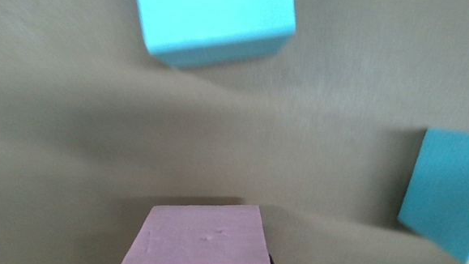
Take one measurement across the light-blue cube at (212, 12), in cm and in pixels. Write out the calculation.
Physical span ≈ 6.2 cm
Endpoints: (139, 12), (294, 12)
Span in pixels = 294 - 139 = 155 px
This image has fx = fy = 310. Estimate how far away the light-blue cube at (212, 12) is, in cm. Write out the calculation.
Depth = focal length · physical span / span in pixels = 310 · 6.2 / 155 = 12.4 cm
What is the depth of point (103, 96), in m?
0.186
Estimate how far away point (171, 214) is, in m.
0.171
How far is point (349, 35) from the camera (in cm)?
17.5
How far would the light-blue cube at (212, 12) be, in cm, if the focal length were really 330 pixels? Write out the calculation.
Depth = focal length · physical span / span in pixels = 330 · 6.2 / 155 = 13.2 cm
